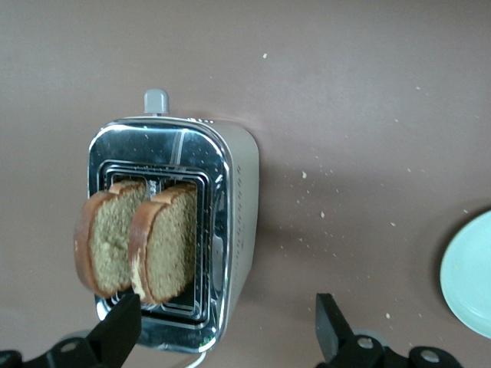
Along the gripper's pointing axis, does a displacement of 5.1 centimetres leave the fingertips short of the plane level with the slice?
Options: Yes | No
Yes
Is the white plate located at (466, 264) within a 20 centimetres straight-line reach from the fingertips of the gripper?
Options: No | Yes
No
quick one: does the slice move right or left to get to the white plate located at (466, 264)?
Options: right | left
right
